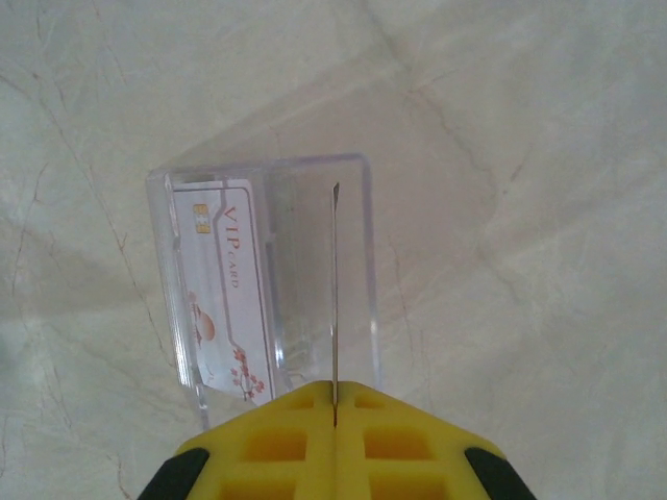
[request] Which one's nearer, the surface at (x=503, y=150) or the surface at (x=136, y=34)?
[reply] The surface at (x=136, y=34)
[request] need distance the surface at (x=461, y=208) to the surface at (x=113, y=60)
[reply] ~17.0 cm
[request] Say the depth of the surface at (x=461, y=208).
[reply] ~20.5 cm
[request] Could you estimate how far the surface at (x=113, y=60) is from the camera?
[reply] ~16.8 cm
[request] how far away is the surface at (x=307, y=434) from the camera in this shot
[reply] ~6.9 cm
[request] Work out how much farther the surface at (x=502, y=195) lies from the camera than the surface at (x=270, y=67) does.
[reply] ~2.9 cm
